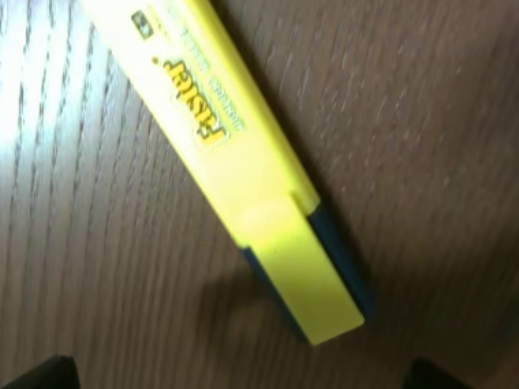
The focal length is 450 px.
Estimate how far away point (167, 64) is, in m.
0.101
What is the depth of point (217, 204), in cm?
11.2
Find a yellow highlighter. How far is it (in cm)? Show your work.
Location: (167, 40)
Opposite edges: (188, 167), (275, 118)
Size in pixels = sqrt((275 - 188)^2 + (167 - 118)^2) = 100 px
Physical size ≈ 2.4 cm
Distance from the camera = focal length * physical size / size in pixels = 450 * 2.4 / 100 = 10.8 cm
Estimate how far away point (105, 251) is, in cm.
13.3
